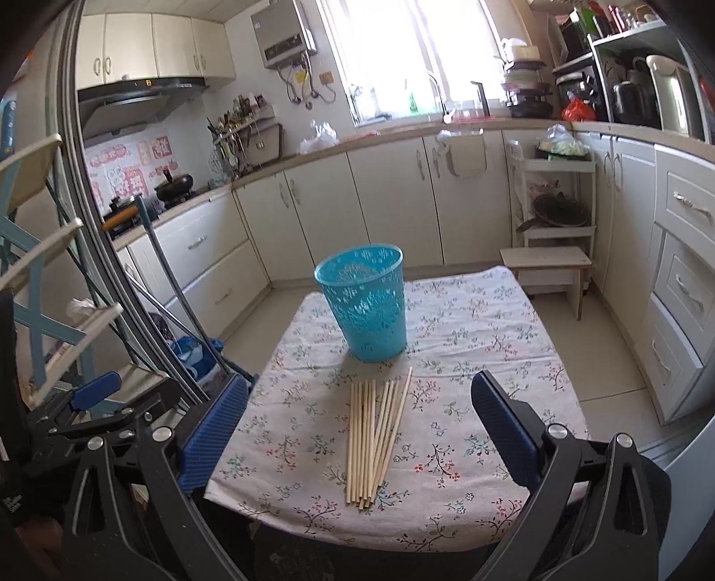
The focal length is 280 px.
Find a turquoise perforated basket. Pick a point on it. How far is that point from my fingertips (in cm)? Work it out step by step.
Where the fingertips would meet: pixel (361, 375), depth ≈ 12.9 cm
Turquoise perforated basket: pixel (371, 299), depth ≈ 37.9 cm
Ahead = object depth − fingertip depth = 37.9 − 12.9 = 25.0 cm
Right of the fingertips ≈ 1.5 cm
Down from the fingertips ≈ -3.6 cm
Total distance = √(ahead² + right² + down²) = √(25.0² + 1.5² + (-3.6)²) = 25.3 cm
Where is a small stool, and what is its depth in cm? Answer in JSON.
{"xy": [542, 257], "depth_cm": 89.9}
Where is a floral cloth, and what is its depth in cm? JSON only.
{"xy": [447, 493], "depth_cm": 23.3}
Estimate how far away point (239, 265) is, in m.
1.547
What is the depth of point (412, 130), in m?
1.065
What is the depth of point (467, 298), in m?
0.527
